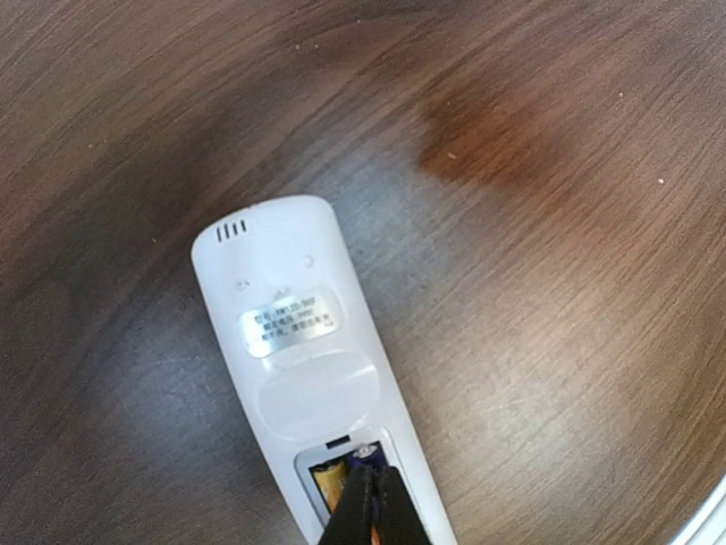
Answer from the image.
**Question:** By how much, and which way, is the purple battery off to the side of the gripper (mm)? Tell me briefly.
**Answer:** My estimate is 2 mm to the left.

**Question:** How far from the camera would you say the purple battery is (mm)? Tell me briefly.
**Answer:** I'd say 88 mm.

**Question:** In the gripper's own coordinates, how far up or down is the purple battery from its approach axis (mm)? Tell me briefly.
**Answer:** Just 12 mm up.

